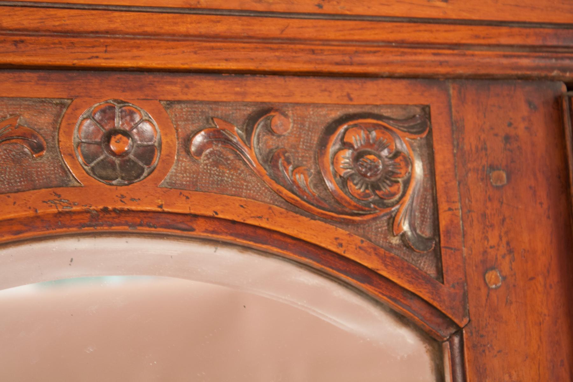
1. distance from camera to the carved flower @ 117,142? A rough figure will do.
Somewhere near 49 centimetres.
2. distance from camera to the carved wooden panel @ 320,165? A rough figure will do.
Somewhere near 51 centimetres.
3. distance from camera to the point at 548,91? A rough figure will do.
Somewhere near 54 centimetres.
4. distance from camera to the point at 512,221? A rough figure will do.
Somewhere near 52 centimetres.
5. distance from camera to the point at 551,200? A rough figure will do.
Somewhere near 53 centimetres.
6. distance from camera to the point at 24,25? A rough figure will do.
Somewhere near 48 centimetres.
